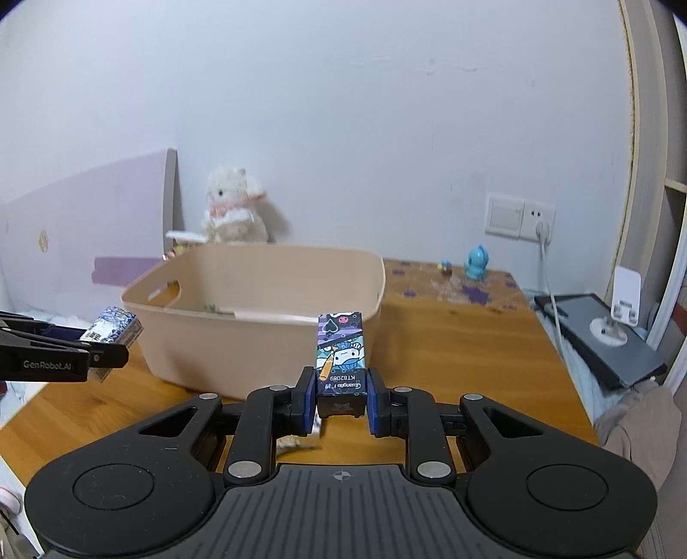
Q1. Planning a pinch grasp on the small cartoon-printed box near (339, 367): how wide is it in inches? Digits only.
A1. 0.8

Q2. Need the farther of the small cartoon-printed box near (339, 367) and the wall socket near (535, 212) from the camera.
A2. wall socket

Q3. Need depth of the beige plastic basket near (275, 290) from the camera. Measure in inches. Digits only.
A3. 18.9

